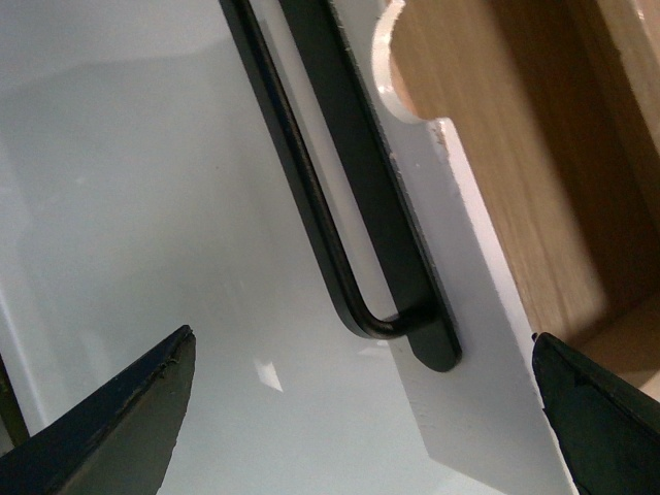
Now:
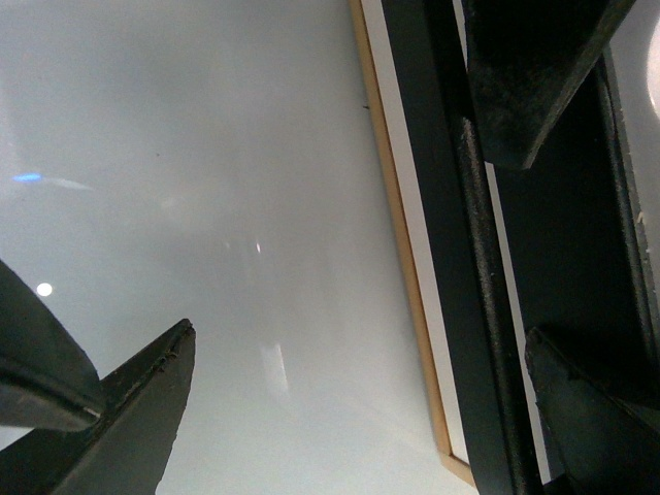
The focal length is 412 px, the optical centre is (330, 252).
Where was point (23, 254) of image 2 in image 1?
[164, 246]
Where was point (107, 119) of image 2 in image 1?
[200, 155]
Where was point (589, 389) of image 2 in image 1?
on the gripper
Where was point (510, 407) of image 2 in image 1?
moved
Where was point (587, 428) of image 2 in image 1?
on the gripper
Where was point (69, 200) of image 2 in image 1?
[185, 210]
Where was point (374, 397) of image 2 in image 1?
hidden
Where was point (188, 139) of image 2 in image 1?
[250, 162]
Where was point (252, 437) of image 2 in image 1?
[322, 357]
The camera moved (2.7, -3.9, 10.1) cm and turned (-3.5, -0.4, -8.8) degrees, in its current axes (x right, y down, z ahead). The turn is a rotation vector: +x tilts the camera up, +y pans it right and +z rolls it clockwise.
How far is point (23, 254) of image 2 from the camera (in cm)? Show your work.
Match in image 1: (164, 246)
Lens distortion: small
Without the rotation = (164, 246) rotated by (3.5, 0.4, 8.8) degrees = (171, 196)
Disparity in x = 171 - 23 = 148 px
Pixels from centre = 171 - 330 = -159 px
Depth = (focal length · move right - pixels from centre · move ahead) / disparity = (412 · 2.7 - (-159) · 10.1) / 148 = (1112.4 - (-1605.9)) / 148 = 2718.3 / 148 = 18.4 cm
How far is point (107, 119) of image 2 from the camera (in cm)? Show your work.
Match in image 1: (200, 155)
Lens distortion: small
Without the rotation = (200, 155) rotated by (3.5, 0.4, 8.8) degrees = (219, 109)
Disparity in x = 219 - 107 = 112 px
Pixels from centre = 219 - 330 = -111 px
Depth = (focal length · move right - pixels from centre · move ahead) / disparity = (412 · 2.7 - (-111) · 10.1) / 112 = (1112.4 - (-1121.1)) / 112 = 2233.5 / 112 = 19.9 cm
